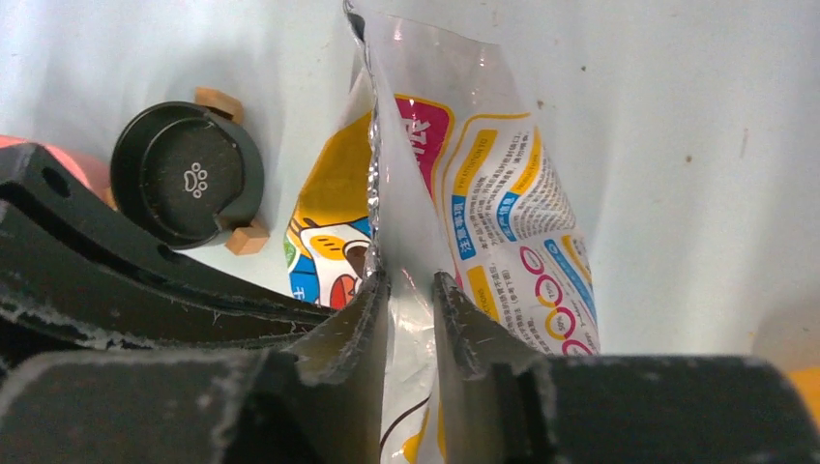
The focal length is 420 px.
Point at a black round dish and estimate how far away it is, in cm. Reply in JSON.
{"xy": [186, 161], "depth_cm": 38.9}
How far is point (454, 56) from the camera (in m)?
0.167
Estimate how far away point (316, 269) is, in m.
0.241
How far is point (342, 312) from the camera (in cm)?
10.4
